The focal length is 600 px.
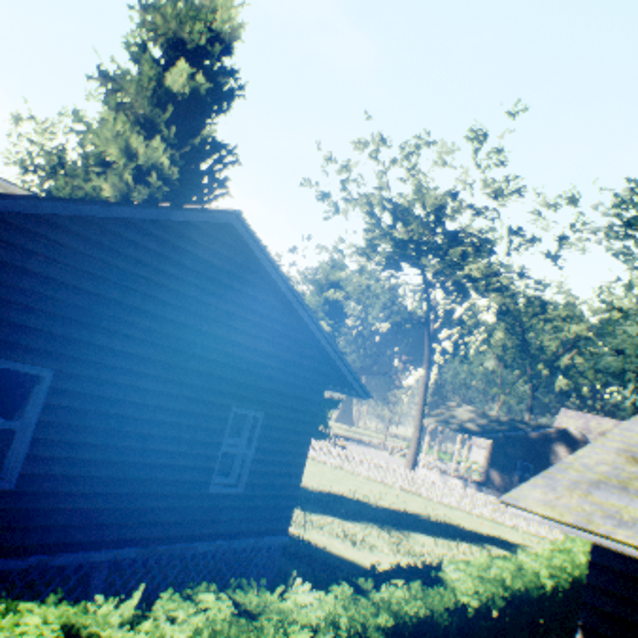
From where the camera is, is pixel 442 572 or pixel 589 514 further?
pixel 442 572

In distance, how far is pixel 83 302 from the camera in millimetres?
8466

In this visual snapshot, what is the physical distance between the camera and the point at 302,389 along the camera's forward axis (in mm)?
13518

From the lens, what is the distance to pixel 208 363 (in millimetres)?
10827

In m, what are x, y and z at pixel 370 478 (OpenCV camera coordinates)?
(3.34, 10.33, 41.32)

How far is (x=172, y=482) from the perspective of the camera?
34.6 ft

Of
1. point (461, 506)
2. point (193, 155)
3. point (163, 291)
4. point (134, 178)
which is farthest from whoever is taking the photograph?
point (461, 506)

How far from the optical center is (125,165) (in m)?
22.6

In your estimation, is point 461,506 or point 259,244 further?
point 461,506

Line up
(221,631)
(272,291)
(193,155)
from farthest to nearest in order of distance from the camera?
1. (193,155)
2. (272,291)
3. (221,631)

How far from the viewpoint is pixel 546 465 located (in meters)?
43.9

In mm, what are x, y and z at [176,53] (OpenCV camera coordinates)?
(-6185, -11499, 24901)

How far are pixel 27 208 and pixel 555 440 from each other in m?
43.1

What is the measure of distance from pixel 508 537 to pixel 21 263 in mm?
29851

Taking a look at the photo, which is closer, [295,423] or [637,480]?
[637,480]

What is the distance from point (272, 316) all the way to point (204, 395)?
7.29ft

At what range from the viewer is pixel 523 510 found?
22.8 feet

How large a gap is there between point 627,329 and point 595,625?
46576 mm

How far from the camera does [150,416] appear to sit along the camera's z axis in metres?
9.88

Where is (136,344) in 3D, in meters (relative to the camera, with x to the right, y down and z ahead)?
(-2.85, 0.36, 9.39)

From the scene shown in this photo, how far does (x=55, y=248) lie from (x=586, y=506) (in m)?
7.19

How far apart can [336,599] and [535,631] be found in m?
7.37

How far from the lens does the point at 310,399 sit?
1384 cm
